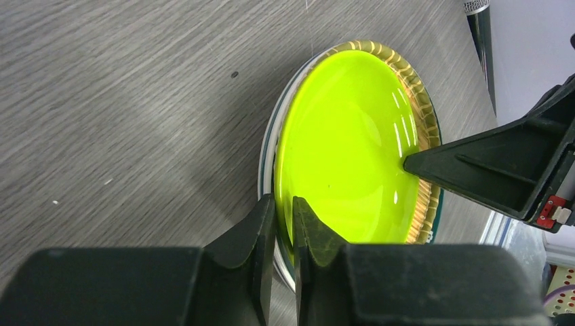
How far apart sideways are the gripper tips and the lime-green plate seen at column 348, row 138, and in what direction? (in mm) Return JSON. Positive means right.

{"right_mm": 46}

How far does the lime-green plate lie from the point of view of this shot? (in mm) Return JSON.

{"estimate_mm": 204}

